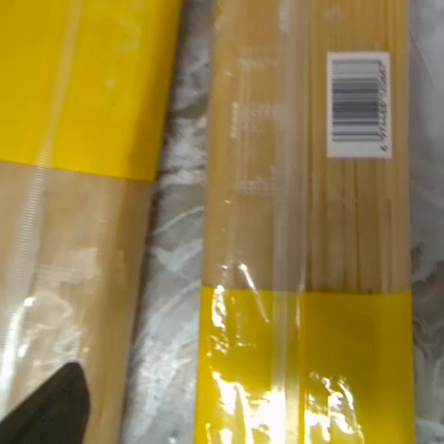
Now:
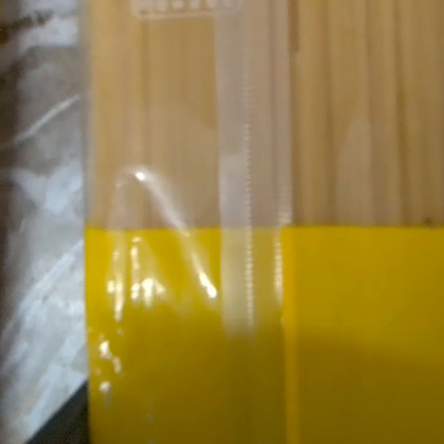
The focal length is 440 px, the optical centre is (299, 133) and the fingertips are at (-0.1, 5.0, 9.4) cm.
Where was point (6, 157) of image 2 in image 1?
[150, 240]
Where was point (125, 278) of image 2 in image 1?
[227, 311]
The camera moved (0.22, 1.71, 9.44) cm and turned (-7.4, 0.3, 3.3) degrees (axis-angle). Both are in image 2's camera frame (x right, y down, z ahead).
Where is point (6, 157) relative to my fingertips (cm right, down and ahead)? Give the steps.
Same point in image 1: (150, 240)
Lens distortion: small
With the camera's turn undone = (150, 240) rotated by (7.4, -0.3, -3.3) degrees = (156, 190)
Disparity in x = 156 − 6 = 150 px
Pixels from centre = 156 − 299 = -143 px
Depth = (focal length × move right − pixels from centre × move ahead) ÷ disparity = (440 × 0.22 − (-143) × 9.44) ÷ 150 = (96.8 − (-1349.92)) ÷ 150 = 1446.72 ÷ 150 = 9.6 cm
Right of the camera = (x − centre x) × depth ÷ focal length = (6 − 299) × 9.6 ÷ 440 = -6.4 cm
Down from the camera = (y − centre y) × depth ÷ focal length = (157 − 133) × 9.6 ÷ 440 = 0.5 cm
Offset = (right, down, depth) − fingertips = (-6.4, 0.5, 9.6) − (-0.1, 5.0, 9.4) = (-6.3, -4.5, 0.2) cm
If I closed now, would that point be between the fingertips? no
